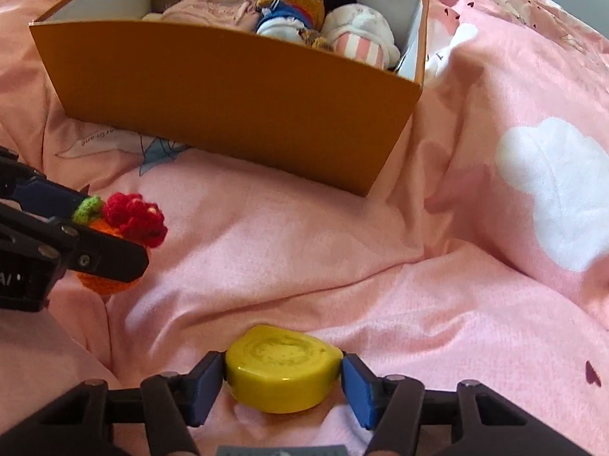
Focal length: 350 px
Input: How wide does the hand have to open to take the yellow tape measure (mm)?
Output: 44
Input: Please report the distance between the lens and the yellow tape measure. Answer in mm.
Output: 127
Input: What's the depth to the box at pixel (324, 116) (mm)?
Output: 196
